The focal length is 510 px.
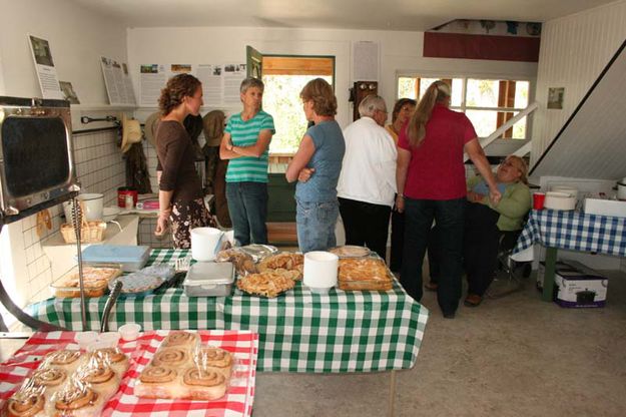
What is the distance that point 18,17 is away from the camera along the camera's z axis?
290cm

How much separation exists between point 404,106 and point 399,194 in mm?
1013

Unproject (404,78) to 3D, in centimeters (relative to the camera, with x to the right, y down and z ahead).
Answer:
(98, -139, 544)

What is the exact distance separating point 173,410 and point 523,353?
2.53m

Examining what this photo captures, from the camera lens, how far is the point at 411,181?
324 centimetres

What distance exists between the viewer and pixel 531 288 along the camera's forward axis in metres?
4.24

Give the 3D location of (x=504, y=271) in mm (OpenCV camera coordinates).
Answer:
(1745, 571, 4637)

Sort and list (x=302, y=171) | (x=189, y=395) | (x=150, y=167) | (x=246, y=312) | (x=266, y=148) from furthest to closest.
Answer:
(x=150, y=167), (x=266, y=148), (x=302, y=171), (x=246, y=312), (x=189, y=395)

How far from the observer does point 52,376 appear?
1184 millimetres

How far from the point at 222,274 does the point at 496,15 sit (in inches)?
141

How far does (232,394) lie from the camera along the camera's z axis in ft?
3.93

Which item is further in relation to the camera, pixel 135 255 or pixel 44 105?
pixel 135 255

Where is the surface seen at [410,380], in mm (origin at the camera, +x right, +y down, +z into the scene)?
(522, 924, 2732)

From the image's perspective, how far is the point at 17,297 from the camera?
113 inches

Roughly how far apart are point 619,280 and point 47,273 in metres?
4.56

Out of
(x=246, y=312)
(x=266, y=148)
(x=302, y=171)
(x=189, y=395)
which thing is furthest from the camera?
(x=266, y=148)

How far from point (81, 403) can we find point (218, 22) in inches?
171

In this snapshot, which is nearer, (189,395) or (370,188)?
(189,395)

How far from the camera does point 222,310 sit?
1.83 meters

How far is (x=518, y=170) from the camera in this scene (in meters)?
3.85

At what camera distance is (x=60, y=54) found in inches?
136

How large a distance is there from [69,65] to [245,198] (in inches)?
64.1

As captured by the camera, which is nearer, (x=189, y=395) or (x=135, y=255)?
(x=189, y=395)
